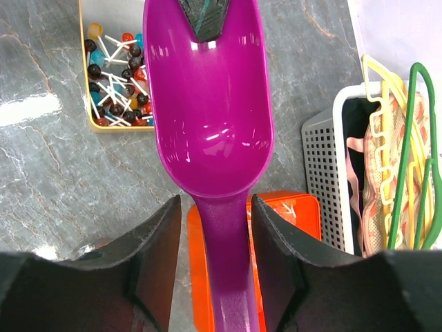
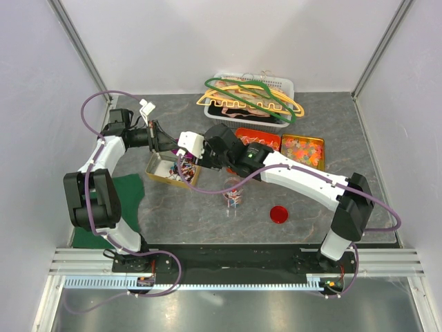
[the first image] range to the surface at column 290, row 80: 44 cm.
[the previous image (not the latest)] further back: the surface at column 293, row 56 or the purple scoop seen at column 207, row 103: The surface at column 293, row 56.
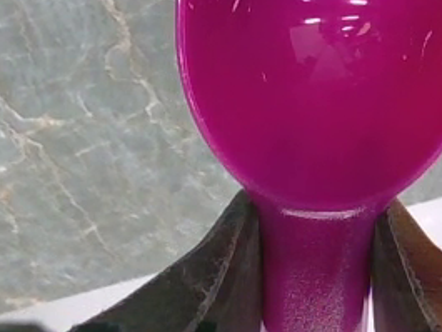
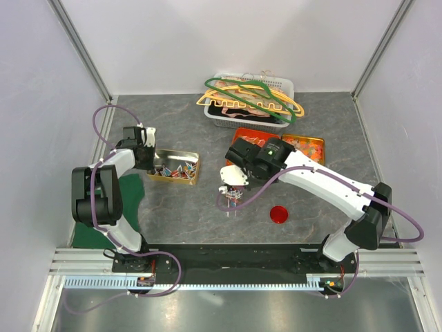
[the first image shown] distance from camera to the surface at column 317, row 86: 47 cm.
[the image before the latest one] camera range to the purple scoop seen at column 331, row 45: 12 cm.
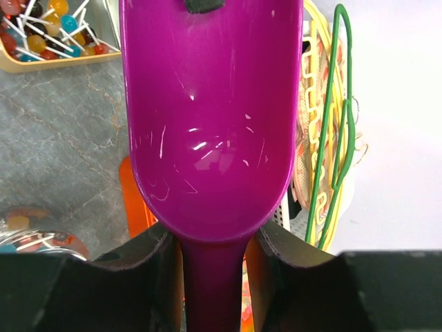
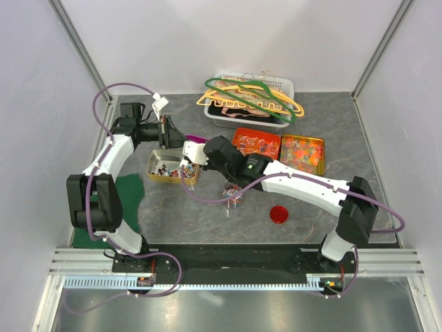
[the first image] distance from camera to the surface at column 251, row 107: 14 cm.
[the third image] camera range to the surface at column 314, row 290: 13 cm.
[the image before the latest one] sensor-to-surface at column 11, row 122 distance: 24 cm.
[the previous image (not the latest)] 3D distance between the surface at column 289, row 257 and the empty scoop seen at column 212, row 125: 6 cm.
